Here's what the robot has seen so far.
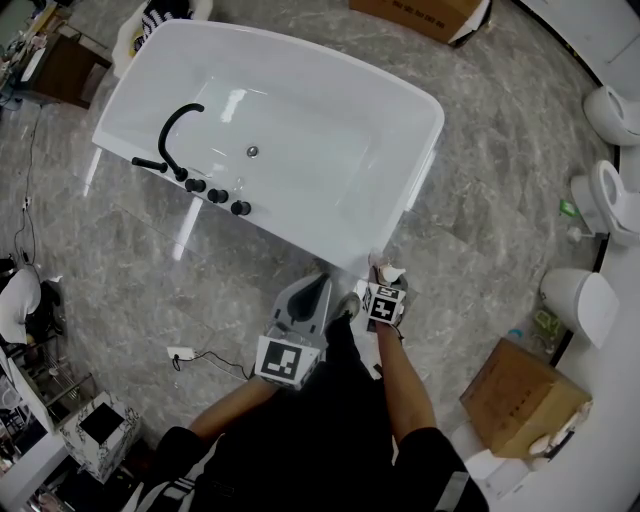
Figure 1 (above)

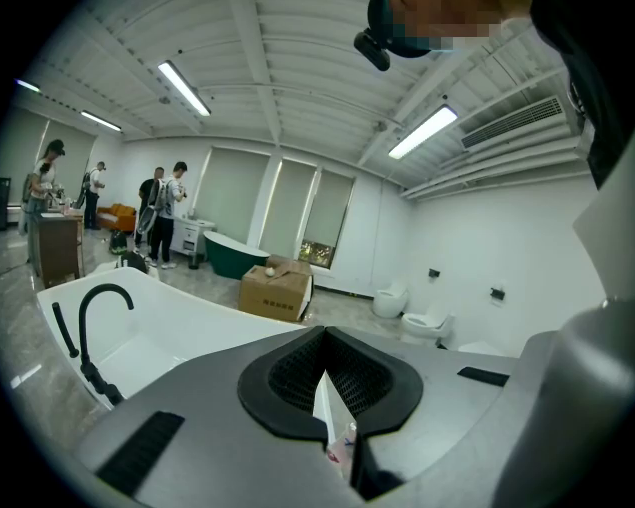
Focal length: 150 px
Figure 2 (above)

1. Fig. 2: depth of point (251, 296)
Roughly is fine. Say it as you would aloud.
one hundred fifty-five centimetres
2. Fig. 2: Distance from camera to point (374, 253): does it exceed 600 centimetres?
no
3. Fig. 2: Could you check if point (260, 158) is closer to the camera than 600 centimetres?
yes
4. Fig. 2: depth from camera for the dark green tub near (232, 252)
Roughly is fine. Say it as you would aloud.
two hundred nineteen centimetres
